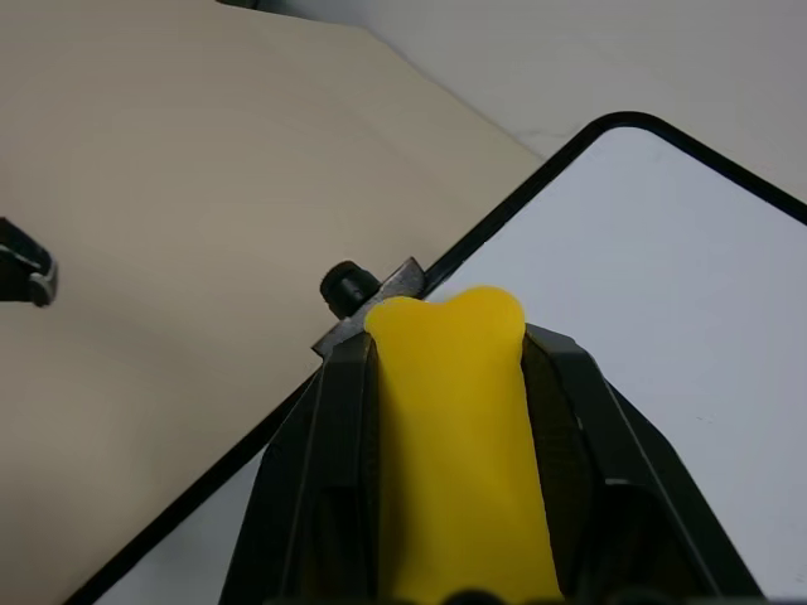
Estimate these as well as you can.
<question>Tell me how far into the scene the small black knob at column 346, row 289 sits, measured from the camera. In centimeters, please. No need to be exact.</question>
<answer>12 cm</answer>
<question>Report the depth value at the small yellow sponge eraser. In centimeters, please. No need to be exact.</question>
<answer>8 cm</answer>
